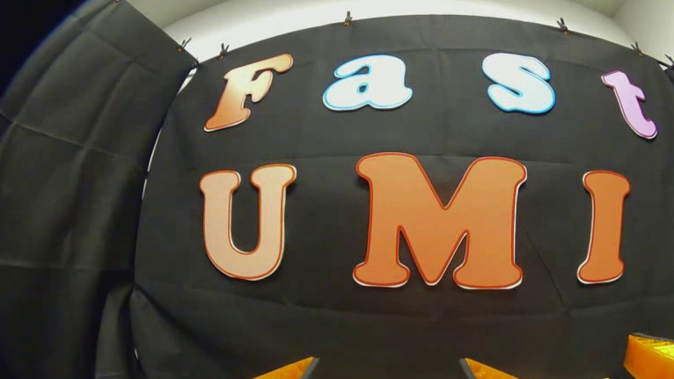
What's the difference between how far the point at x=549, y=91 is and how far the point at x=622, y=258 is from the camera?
169 mm
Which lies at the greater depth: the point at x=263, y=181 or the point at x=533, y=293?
The point at x=263, y=181
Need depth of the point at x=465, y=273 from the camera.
493 mm
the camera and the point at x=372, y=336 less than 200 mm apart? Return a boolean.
False
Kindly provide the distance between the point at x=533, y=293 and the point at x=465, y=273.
175 mm
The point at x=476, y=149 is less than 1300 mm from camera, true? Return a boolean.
True
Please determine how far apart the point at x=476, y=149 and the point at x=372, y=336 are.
518 mm
